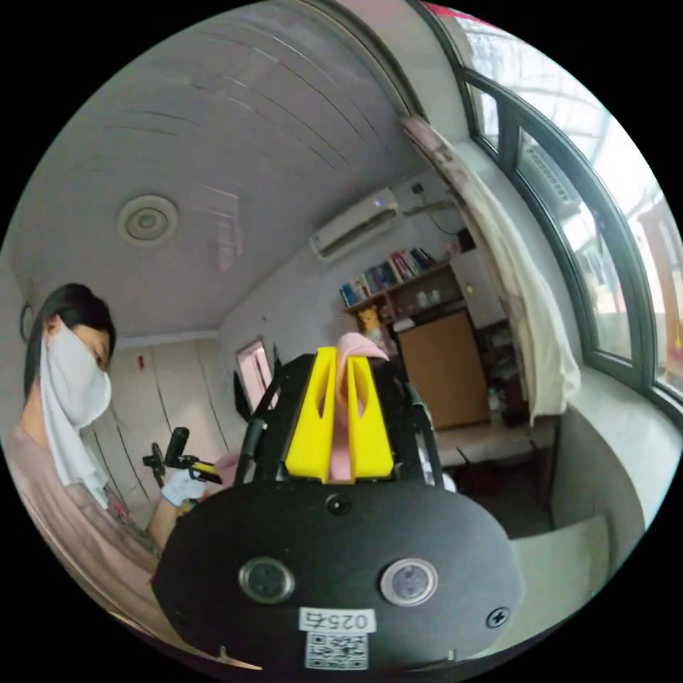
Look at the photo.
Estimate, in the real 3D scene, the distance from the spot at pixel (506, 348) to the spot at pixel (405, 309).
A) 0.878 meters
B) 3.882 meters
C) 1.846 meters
A) 0.878 meters
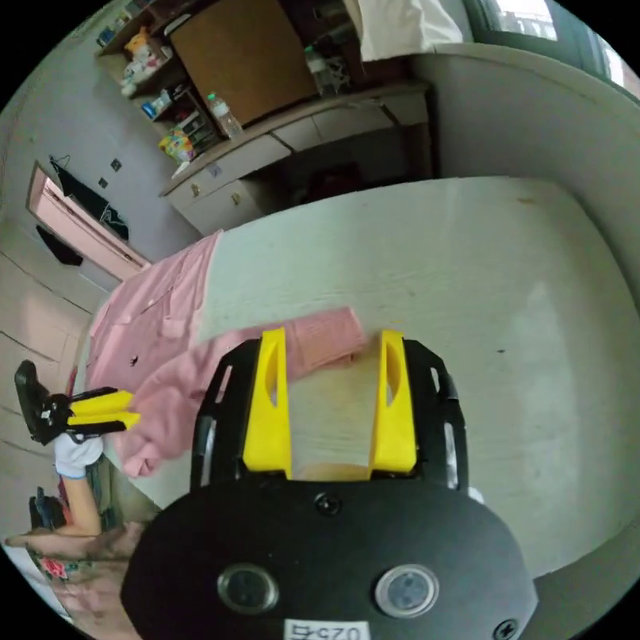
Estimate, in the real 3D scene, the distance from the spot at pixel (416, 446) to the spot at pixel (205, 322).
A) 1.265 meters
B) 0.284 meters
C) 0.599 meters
B) 0.284 meters
